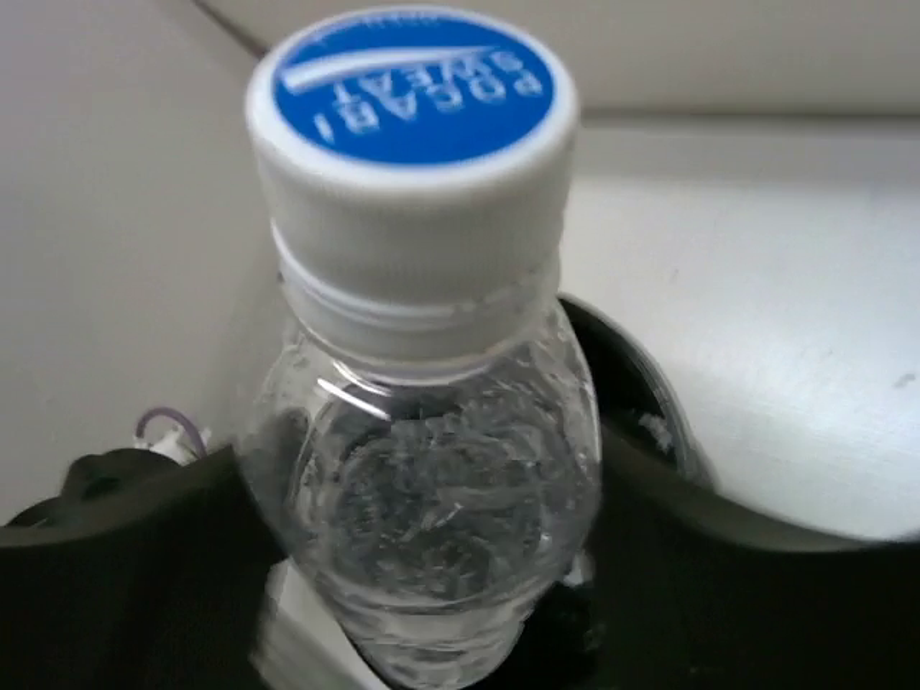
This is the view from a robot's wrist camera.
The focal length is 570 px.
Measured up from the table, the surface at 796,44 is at 8.4 cm.
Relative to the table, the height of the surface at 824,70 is 5.0 cm.
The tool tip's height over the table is 41.5 cm.
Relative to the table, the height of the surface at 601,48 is 9.5 cm.
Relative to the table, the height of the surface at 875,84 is 3.0 cm.
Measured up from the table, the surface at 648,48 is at 9.0 cm.
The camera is 53.7 cm above the table.
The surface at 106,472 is 33.6 cm above the table.
